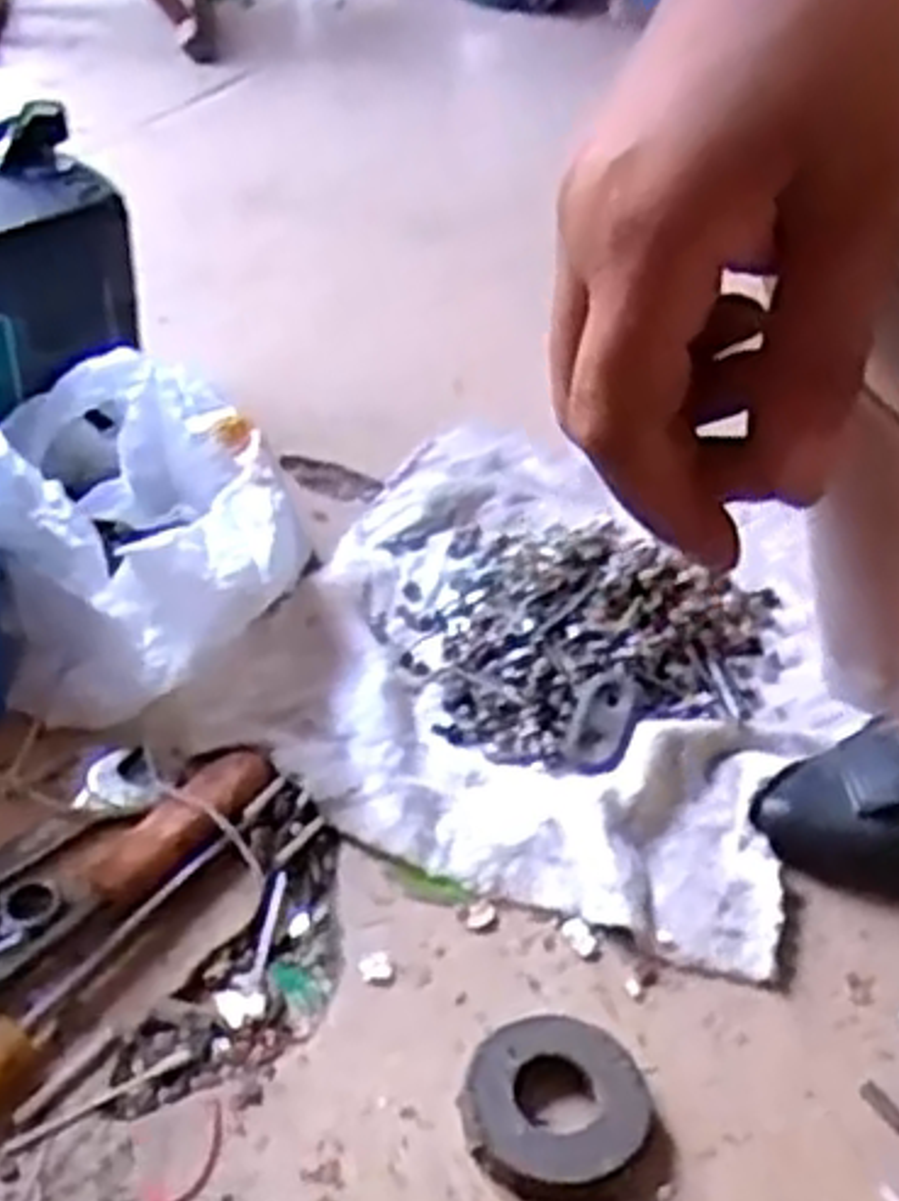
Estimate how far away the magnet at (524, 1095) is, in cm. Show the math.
Endpoints: (458, 1108), (656, 1108)
Actual size ≈ 7.1 cm
Apparent size = 656 - 458 = 198 px
Focal length ≈ 1410 px
Distance = focal length * actual size / apparent size = 1410 * 7.1 / 198 = 50.6 cm
